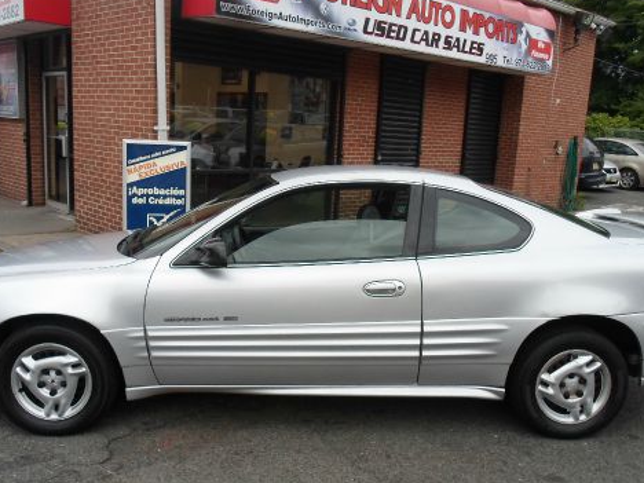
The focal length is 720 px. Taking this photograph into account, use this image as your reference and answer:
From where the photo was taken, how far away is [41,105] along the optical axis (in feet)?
36.7

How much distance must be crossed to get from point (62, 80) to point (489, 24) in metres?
6.26

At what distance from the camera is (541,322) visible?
4.01 m

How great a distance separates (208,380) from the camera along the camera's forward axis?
158 inches

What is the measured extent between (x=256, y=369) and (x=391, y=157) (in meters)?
7.53

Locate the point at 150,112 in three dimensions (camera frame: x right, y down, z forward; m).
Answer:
(-1.86, -1.40, 7.86)

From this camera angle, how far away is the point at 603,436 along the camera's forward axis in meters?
4.25

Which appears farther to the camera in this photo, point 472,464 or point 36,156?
point 36,156

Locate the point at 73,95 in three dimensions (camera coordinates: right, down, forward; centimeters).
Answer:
(-316, -185, 923)

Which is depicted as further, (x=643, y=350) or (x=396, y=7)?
(x=396, y=7)

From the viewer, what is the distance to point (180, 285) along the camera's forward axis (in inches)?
154

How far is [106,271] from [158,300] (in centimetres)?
35

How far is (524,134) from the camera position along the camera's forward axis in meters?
13.3

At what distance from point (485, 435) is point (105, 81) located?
6336mm

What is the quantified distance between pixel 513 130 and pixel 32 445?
10947 millimetres

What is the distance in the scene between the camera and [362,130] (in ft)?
34.7

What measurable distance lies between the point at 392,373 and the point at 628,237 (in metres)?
1.68

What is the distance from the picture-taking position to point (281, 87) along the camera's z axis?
949cm

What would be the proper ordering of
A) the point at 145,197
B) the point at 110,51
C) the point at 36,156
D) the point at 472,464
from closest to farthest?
the point at 472,464
the point at 145,197
the point at 110,51
the point at 36,156

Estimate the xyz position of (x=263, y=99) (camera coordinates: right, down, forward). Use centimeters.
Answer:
(-75, -182, 935)

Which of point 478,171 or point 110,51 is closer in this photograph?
point 110,51

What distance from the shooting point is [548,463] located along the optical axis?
3.88 meters

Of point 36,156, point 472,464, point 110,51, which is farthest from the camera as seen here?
point 36,156
